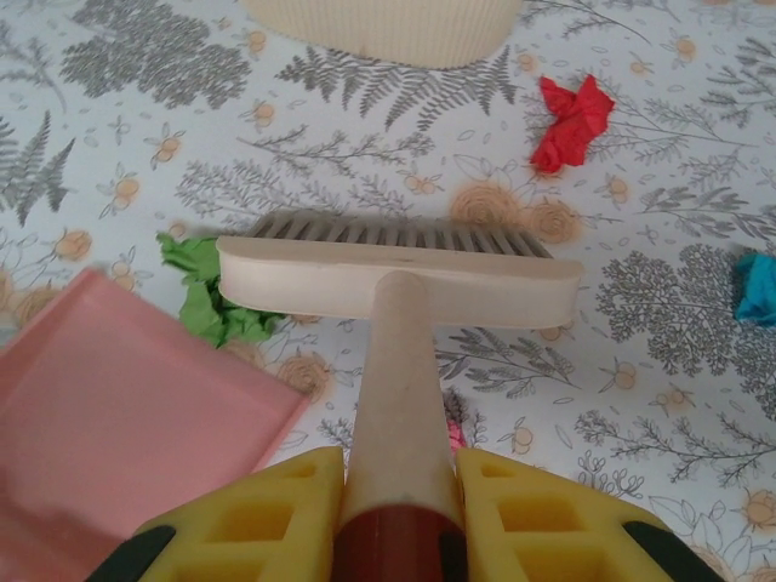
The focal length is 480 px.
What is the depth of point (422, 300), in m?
0.17
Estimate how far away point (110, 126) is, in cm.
29.2
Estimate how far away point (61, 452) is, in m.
0.24
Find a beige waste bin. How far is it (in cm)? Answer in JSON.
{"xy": [388, 24], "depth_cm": 28.5}
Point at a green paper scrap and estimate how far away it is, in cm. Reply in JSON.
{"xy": [206, 301], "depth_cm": 23.8}
